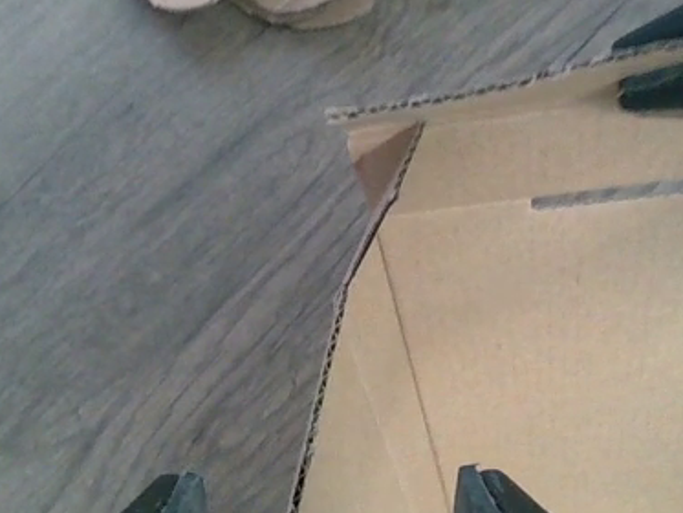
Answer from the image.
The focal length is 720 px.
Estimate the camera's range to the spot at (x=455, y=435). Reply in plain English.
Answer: The distance between the lens and the spot at (x=455, y=435) is 0.252 metres.
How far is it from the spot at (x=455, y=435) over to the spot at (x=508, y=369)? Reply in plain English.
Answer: Taking depth into account, the spot at (x=455, y=435) and the spot at (x=508, y=369) are 0.041 metres apart.
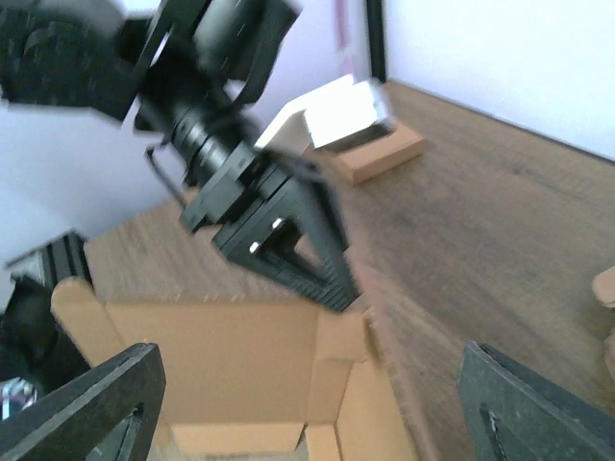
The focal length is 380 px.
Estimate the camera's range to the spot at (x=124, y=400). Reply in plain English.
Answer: The distance between the lens and the spot at (x=124, y=400) is 0.078 metres.
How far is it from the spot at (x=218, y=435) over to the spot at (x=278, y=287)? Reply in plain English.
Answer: Taking depth into account, the spot at (x=218, y=435) and the spot at (x=278, y=287) are 0.199 metres apart.
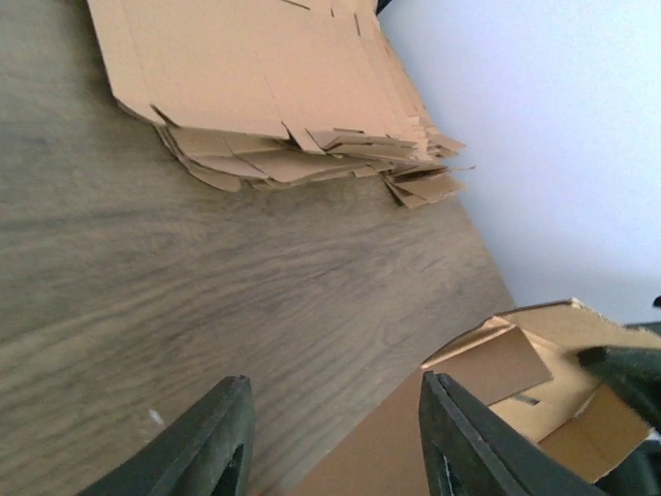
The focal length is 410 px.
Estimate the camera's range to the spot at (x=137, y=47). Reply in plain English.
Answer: The distance between the lens and the spot at (x=137, y=47) is 0.336 metres.
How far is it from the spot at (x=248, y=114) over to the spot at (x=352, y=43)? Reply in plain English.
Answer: Taking depth into account, the spot at (x=248, y=114) and the spot at (x=352, y=43) are 0.262 metres apart.
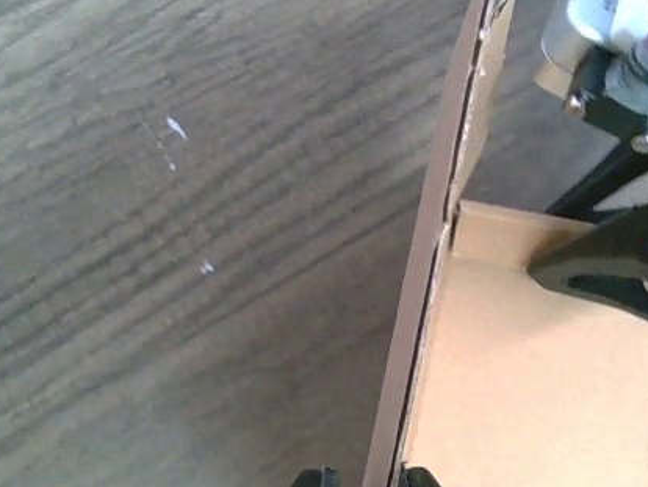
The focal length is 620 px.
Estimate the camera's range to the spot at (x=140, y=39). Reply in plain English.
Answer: The distance between the lens and the spot at (x=140, y=39) is 0.282 metres.
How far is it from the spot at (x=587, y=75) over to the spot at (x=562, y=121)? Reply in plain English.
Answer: Taking depth into account, the spot at (x=587, y=75) and the spot at (x=562, y=121) are 0.168 metres apart.
